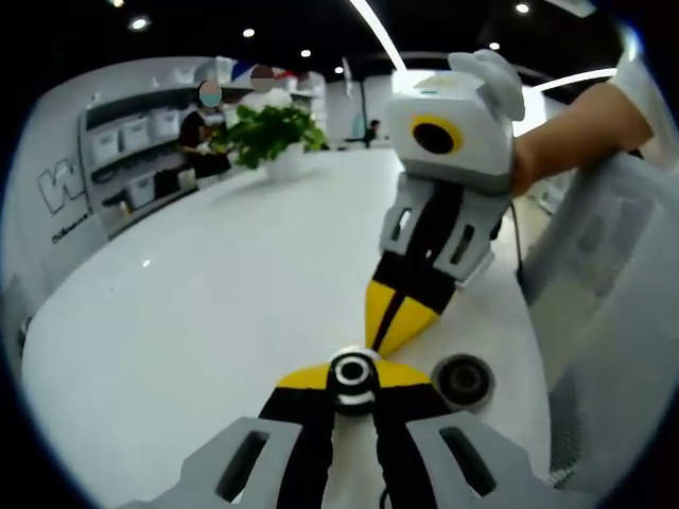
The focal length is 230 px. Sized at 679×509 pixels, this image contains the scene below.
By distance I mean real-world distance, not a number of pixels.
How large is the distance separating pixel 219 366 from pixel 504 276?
29.0 centimetres

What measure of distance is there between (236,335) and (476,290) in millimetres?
228

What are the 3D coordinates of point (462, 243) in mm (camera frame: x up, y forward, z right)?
(10, 123, 69)

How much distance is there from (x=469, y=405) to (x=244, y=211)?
1.725ft

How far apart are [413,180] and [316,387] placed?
0.473 feet

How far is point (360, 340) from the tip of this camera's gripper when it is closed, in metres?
0.047

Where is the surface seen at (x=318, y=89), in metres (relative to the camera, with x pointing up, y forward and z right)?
(3.244, 3.379, -0.537)

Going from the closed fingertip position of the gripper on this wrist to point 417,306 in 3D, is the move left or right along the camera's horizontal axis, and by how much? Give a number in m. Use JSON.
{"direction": "right", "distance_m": 0.039}

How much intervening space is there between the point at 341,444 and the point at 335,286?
147mm

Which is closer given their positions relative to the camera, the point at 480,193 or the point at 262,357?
the point at 480,193

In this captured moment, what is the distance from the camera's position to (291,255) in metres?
0.282

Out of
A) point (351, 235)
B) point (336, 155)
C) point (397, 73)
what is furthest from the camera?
point (397, 73)

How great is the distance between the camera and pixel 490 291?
0.190 m

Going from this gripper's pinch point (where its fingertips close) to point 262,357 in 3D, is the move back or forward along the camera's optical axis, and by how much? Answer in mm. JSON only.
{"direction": "forward", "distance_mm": 36}

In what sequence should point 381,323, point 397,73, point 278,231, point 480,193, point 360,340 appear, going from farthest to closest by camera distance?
point 397,73 → point 278,231 → point 360,340 → point 381,323 → point 480,193

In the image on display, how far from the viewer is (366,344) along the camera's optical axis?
0.143 m

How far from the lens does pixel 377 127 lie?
4126 millimetres

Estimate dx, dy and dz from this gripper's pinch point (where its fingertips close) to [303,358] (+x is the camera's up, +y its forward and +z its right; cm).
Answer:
(-1.3, 3.5, -3.5)

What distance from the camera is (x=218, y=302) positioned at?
20.8cm

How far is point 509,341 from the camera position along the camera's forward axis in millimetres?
137

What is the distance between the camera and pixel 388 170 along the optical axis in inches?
29.46

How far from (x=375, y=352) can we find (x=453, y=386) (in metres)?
0.054

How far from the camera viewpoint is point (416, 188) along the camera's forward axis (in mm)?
150

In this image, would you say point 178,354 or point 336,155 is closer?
point 178,354

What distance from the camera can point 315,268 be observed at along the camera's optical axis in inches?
9.82

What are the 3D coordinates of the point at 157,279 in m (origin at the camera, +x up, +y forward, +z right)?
(-0.030, 0.257, -0.293)

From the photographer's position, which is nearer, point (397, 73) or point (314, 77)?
point (314, 77)
